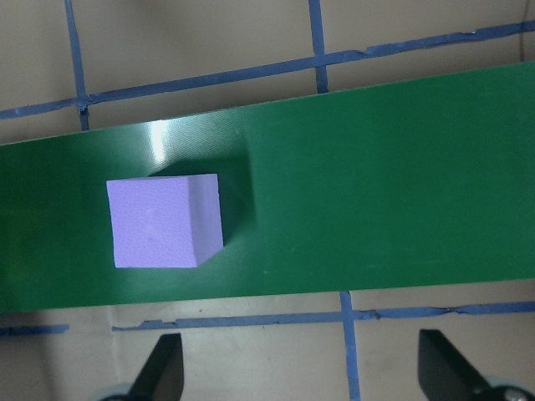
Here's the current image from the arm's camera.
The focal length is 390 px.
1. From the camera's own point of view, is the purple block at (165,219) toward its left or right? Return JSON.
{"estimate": "left"}
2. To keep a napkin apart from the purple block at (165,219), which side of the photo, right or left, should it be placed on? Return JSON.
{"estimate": "right"}
